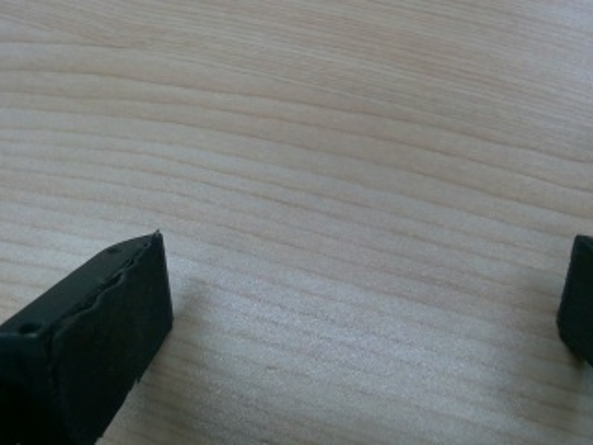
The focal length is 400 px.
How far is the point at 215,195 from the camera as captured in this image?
115 millimetres

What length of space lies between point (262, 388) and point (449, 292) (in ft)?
0.169

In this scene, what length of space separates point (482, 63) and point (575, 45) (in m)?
0.035

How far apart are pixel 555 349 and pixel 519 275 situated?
0.019 metres

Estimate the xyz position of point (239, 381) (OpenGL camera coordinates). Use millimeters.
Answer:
(-13, -37, -96)

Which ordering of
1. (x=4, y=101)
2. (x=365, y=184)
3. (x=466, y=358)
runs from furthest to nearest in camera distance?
(x=4, y=101) > (x=365, y=184) > (x=466, y=358)

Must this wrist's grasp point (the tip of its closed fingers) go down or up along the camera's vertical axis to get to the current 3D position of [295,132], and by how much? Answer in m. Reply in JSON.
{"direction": "up", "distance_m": 0.034}

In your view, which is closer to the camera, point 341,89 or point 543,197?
point 543,197

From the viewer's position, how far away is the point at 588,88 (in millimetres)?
123

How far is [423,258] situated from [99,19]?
142 millimetres

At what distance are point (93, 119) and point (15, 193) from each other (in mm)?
31

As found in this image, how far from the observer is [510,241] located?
104mm

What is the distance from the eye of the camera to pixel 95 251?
0.361ft

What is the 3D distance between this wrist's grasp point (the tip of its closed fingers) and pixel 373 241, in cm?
0.6

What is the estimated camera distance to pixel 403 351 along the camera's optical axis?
0.095 meters

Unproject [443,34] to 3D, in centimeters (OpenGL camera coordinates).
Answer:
(5.2, 6.6, -13.7)

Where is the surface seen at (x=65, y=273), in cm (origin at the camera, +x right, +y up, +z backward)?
(-5.8, -1.3, -10.7)

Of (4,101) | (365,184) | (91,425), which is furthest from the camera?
(4,101)

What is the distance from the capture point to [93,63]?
0.141 metres

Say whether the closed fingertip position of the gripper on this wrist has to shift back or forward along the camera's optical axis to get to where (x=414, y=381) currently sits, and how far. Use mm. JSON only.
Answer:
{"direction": "back", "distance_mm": 19}

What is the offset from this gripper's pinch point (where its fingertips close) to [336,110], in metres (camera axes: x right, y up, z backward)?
(-0.005, 0.041, -0.014)

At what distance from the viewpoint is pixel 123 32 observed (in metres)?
0.148

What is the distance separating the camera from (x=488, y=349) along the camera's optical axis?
0.094 metres

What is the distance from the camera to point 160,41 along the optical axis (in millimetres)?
144

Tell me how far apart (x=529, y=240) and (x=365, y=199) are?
0.045m

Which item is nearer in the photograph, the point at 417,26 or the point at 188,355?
the point at 188,355

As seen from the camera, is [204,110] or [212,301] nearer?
[212,301]
